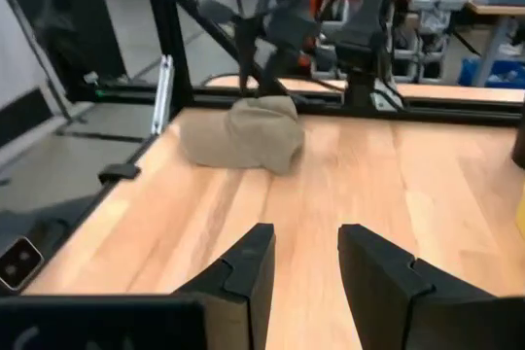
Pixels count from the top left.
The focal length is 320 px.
* **lateral move to align with the hat:** 1.8 inches left
* **the hat offset from the gripper tips along pointing direction:** 14.7 inches
